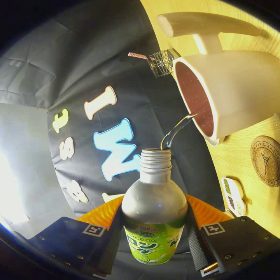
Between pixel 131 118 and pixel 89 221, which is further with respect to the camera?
pixel 131 118

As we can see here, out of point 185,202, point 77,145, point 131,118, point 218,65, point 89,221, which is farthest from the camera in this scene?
point 77,145

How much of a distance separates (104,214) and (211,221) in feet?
0.292

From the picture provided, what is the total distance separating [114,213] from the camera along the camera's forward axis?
94 mm

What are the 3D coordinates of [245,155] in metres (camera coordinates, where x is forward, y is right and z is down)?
(0.182, 0.199, 0.031)

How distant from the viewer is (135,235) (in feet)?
0.295

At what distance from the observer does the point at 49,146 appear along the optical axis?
3.694 feet

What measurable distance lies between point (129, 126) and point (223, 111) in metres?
0.652

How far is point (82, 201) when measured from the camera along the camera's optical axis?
872 millimetres

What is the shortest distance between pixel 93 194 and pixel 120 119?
63.2 cm

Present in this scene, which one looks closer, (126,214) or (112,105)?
(126,214)

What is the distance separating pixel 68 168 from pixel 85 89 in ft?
2.435

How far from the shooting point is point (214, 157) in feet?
1.259

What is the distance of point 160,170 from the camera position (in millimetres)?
99

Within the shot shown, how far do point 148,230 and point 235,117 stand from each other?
12.0 centimetres

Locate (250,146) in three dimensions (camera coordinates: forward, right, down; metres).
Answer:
(0.158, 0.187, 0.010)

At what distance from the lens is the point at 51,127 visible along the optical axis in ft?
3.589

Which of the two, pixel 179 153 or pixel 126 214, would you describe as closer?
pixel 126 214

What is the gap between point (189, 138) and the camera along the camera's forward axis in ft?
1.886

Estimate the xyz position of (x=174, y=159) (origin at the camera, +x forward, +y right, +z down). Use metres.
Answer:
(0.597, 0.166, 0.109)

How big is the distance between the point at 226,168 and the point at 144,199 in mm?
318

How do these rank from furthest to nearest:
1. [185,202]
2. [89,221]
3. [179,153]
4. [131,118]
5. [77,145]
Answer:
[77,145]
[131,118]
[179,153]
[185,202]
[89,221]

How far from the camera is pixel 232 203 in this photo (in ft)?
0.842
